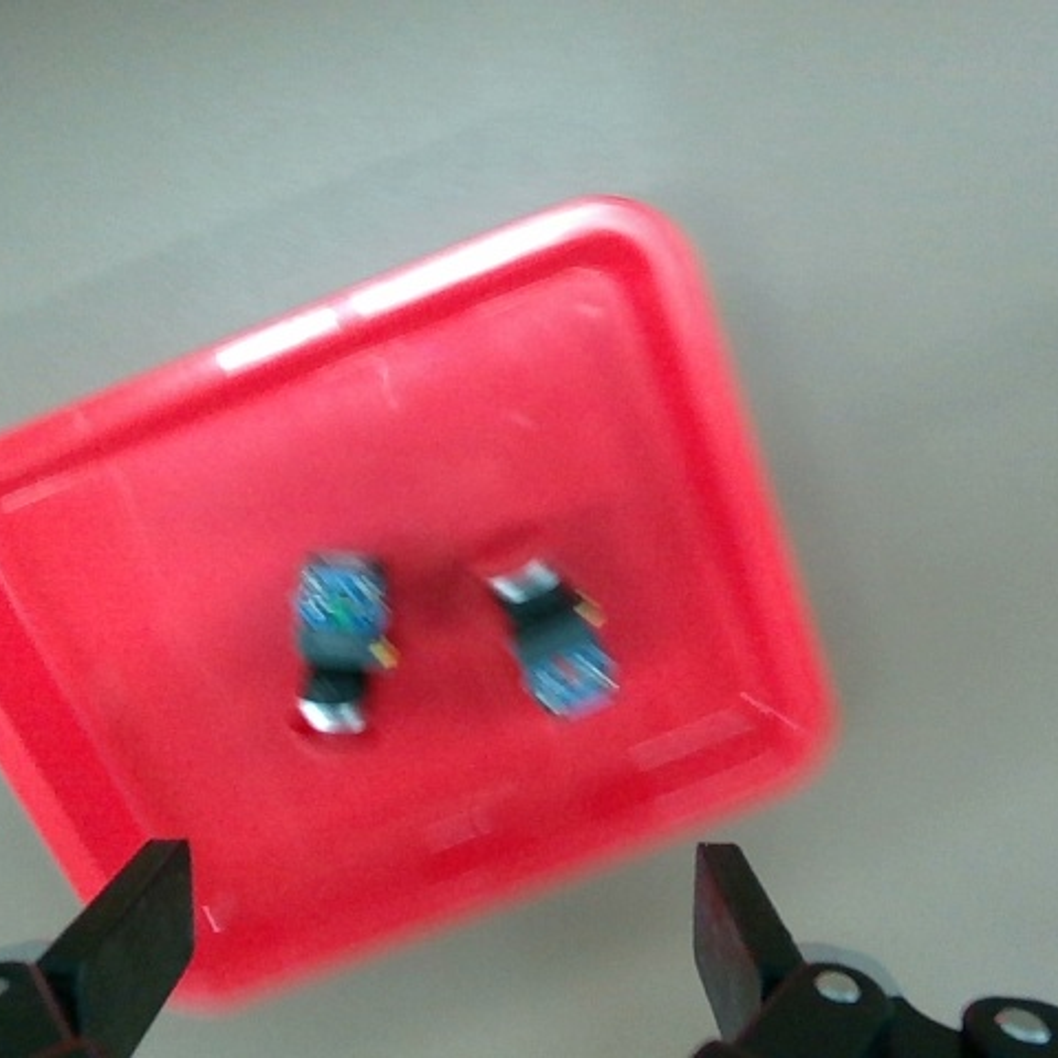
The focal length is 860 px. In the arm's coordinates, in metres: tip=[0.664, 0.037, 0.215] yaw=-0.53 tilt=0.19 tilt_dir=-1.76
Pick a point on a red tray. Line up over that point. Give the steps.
Red tray: pixel (516, 397)
Spot straight below the gripper: (444, 545)
Error right in the picture ≈ 0.033 m
Error up in the picture ≈ 0.064 m
Picture right, in the arm's axes = (cos(yaw), sin(yaw)) = (cos(-0.53), sin(-0.53)) = (0.863, -0.506)
Picture up, in the arm's axes = (-sin(yaw), cos(yaw)) = (0.506, 0.863)
Move = error right × picture right + error up × picture up = 0.033 × (0.863, -0.506) + 0.064 × (0.506, 0.863) = (0.061, 0.039) m
Target = tip + move = (0.664, 0.037) + (0.061, 0.039) = (0.725, 0.076) m
Length of the move = √(0.061² + 0.039²) = 0.072 m
Lined up before the move (within 0.02 m)? 0.072 ≥ 0.02, so no
